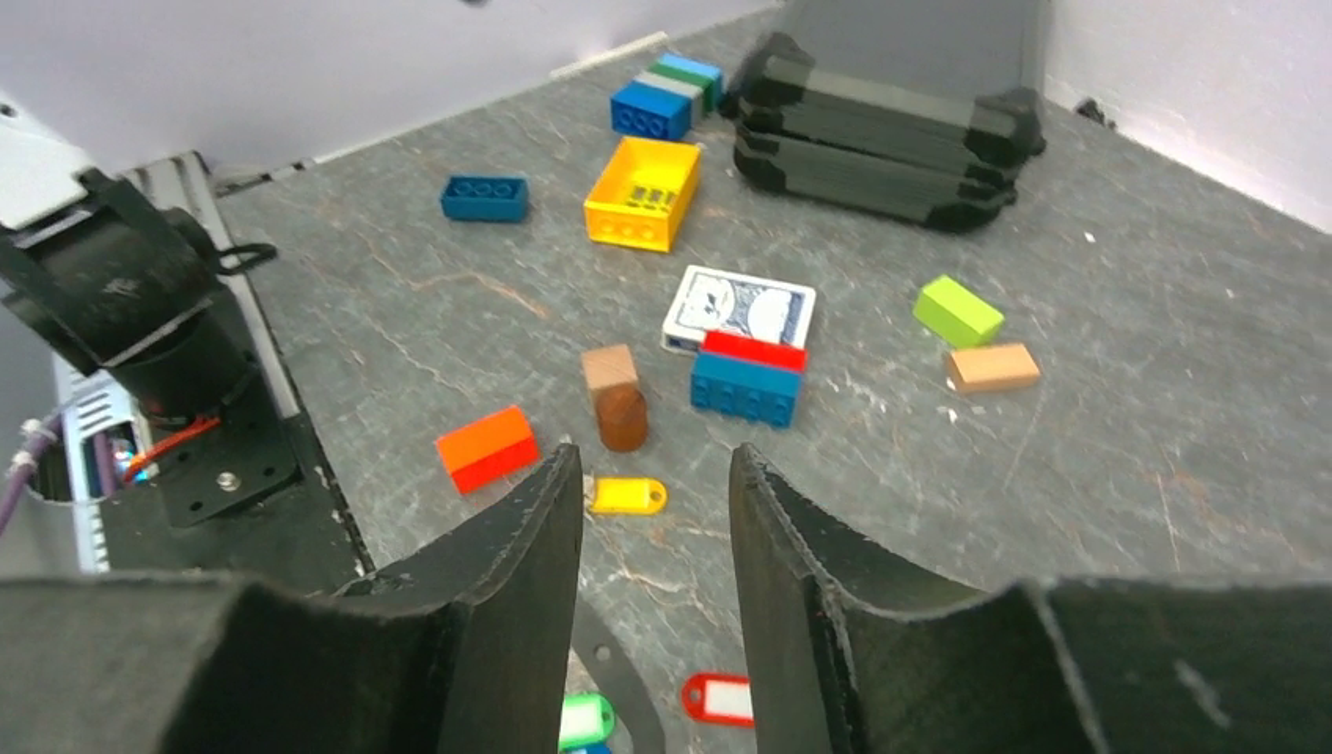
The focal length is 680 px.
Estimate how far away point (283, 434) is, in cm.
40.8
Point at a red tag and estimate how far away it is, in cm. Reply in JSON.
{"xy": [713, 691], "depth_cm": 31.7}
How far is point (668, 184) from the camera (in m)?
0.554
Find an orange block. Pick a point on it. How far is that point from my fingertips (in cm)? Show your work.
Where the fingertips would meet: pixel (655, 455), depth ~ 15.0 cm
Orange block: pixel (487, 448), depth ~ 38.1 cm
Forward = object depth - fingertip depth = 38.1 - 15.0 = 23.1 cm
Right of the fingertips ~ -9.6 cm
Down from the fingertips ~ 2.2 cm
Total distance = sqrt(forward**2 + right**2 + down**2) = sqrt(23.1**2 + (-9.6)**2 + 2.2**2) = 25.1 cm
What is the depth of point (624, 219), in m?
0.503
